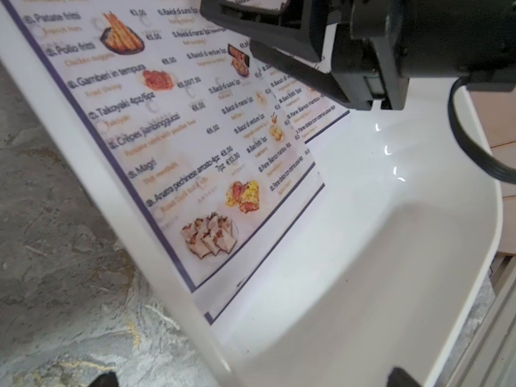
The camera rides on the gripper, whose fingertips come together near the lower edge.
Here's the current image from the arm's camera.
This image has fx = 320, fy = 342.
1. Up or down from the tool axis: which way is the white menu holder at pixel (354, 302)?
Down
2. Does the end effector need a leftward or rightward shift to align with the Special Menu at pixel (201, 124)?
Left
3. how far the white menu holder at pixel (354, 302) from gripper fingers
16.2cm
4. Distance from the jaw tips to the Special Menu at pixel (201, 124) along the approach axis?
12.5cm
